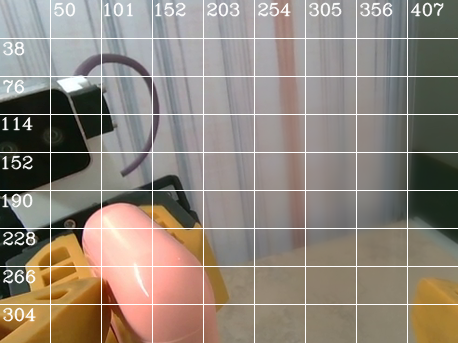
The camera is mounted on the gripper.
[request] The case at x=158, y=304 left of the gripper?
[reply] Yes.
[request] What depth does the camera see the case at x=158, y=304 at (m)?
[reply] 0.081
